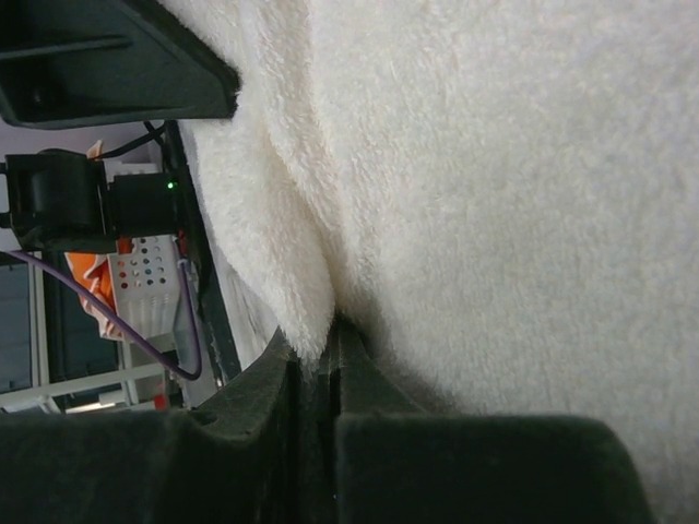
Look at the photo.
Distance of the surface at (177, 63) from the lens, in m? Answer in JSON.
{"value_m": 0.141}

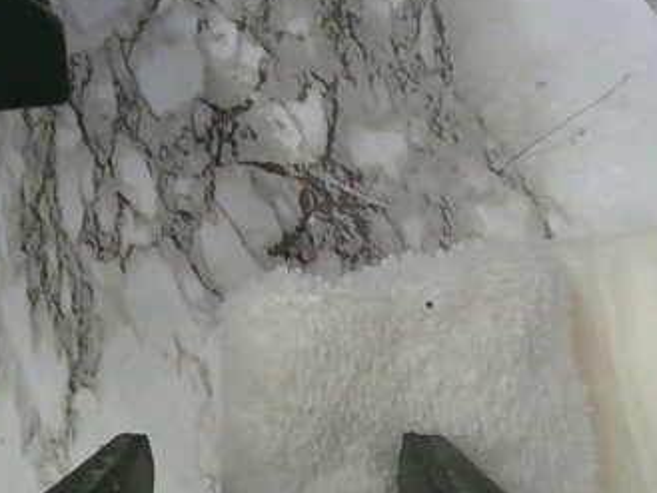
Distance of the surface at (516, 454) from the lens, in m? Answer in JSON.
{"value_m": 0.158}

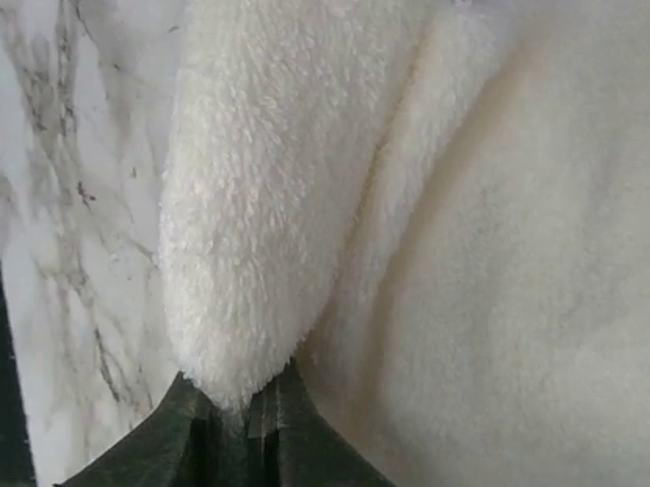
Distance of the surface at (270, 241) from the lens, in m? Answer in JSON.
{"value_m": 0.115}

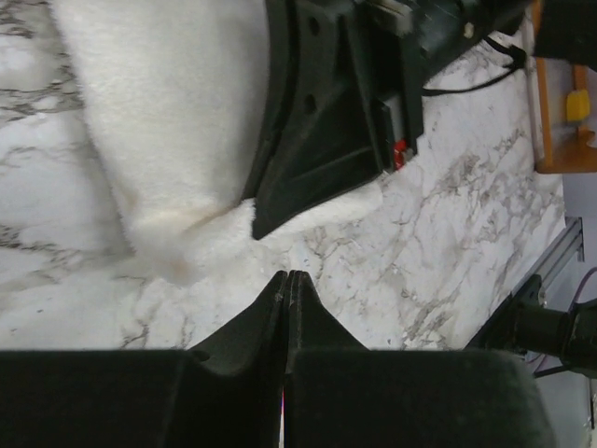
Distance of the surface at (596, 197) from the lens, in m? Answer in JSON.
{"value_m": 0.697}

